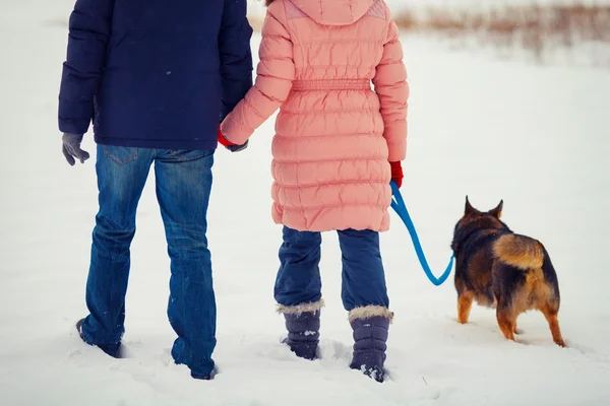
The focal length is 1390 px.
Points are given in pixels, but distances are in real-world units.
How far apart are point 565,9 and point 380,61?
20339 millimetres

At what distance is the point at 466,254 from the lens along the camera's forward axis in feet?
28.8

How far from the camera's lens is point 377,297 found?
6.14 metres

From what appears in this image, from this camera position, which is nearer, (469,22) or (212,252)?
(212,252)

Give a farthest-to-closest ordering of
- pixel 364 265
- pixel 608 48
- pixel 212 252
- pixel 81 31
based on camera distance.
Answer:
pixel 608 48 → pixel 212 252 → pixel 364 265 → pixel 81 31

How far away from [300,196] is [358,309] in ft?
1.84

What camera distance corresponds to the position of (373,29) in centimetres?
611

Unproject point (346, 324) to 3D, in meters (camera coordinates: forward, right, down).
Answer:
(8.16, 0.24, 0.71)

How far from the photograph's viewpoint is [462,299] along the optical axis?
28.1 feet

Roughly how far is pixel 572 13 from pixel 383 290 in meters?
20.4

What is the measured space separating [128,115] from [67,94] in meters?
0.24

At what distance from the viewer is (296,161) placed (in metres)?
6.11

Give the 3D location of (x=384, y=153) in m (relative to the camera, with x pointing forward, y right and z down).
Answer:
(6.23, 0.36, -0.22)

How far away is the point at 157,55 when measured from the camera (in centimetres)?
529

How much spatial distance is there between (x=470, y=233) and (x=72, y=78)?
4.25 m

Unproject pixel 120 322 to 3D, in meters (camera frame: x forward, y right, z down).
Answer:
(6.00, -0.80, 0.52)

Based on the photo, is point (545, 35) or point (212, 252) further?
point (545, 35)

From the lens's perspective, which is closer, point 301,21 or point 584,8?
point 301,21

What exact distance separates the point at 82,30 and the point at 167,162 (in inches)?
25.3

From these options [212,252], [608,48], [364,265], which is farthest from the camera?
[608,48]

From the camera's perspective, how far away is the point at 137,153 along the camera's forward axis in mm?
5367

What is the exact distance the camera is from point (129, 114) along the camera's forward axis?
5.29 metres

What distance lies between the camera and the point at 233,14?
18.6 ft
